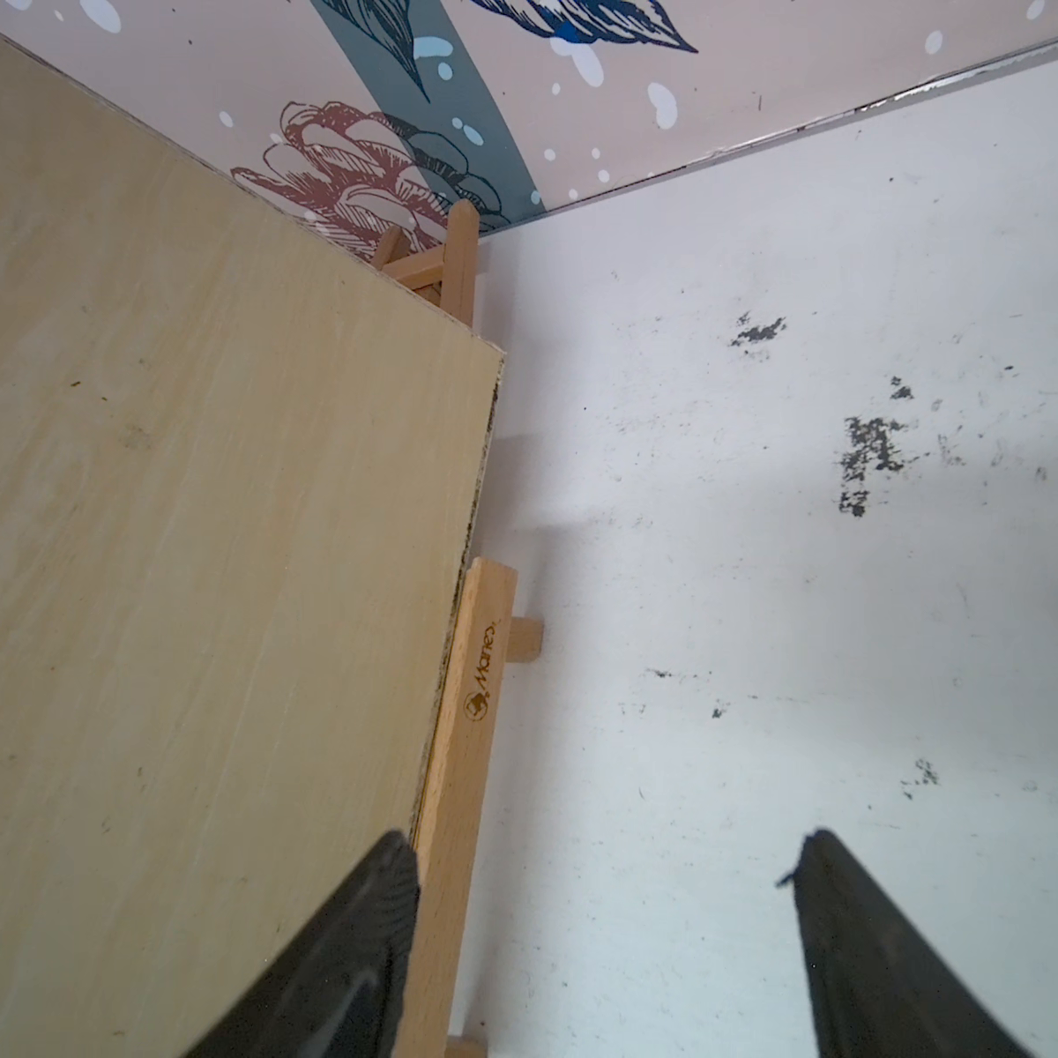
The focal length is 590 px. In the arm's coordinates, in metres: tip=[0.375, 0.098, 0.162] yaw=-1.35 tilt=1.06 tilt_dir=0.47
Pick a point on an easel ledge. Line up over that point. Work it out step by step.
Easel ledge: pixel (452, 823)
Spot straight below the gripper: (776, 888)
Gap right in the image ≈ -0.111 m
Gap up in the image ≈ 0.019 m
Image right, in the arm's axes = (cos(yaw), sin(yaw)) = (cos(-1.35), sin(-1.35)) = (0.219, -0.976)
Image up, in the arm's axes = (-sin(yaw), cos(yaw)) = (0.976, 0.219)
Move = gap right * image right + gap up * image up = -0.111 * (0.219, -0.976) + 0.019 * (0.976, 0.219) = (-0.006, 0.112) m
Target = tip + move = (0.375, 0.098) + (-0.006, 0.112) = (0.369, 0.210) m
Length of the move = sqrt((-0.006)^2 + 0.112^2) = 0.112 m
Already lined up (within 0.02 m)? 0.112 >= 0.02, so no
